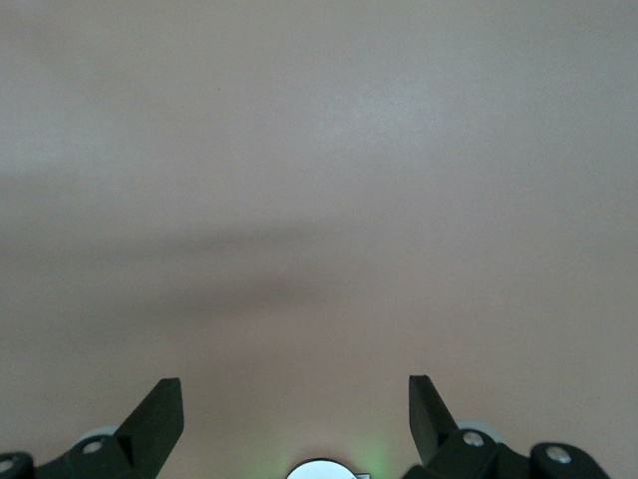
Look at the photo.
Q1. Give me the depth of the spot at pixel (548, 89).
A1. 583 mm

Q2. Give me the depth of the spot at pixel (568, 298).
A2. 649 mm

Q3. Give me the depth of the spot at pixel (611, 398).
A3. 684 mm

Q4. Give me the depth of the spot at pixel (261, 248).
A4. 641 mm

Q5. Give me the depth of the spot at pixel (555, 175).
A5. 609 mm

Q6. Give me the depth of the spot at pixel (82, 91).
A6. 593 mm

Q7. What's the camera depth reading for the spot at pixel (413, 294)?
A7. 654 mm

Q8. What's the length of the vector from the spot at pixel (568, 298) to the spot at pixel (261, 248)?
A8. 526 mm

